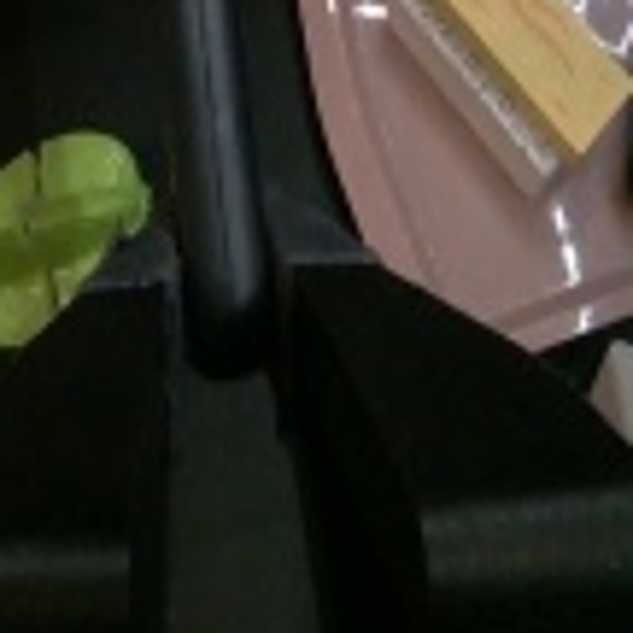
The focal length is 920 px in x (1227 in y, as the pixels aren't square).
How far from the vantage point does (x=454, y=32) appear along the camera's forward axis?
0.292 meters

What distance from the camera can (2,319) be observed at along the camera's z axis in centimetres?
27.2

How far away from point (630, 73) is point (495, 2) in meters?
0.053

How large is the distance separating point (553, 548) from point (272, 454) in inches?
8.51

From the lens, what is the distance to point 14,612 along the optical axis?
2.78 inches

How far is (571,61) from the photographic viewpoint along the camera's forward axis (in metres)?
0.285

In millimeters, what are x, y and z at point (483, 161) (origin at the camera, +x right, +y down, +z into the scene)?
(53, -38, 305)

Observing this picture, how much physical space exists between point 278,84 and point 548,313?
10.1 cm

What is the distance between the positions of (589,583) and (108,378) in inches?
1.81

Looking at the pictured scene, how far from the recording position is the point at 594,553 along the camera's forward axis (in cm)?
7.7

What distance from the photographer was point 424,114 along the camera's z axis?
12.15 inches

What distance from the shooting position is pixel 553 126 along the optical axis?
281 millimetres

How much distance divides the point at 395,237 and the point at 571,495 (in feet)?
0.729

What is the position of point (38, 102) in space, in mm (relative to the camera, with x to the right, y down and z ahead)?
(-97, -56, 310)

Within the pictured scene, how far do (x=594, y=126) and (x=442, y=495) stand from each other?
0.222 metres

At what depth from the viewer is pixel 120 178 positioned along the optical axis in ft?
0.909

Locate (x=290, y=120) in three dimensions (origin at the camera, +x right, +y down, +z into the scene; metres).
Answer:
(-0.009, -0.050, 0.309)

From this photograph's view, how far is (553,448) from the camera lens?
8.2 cm
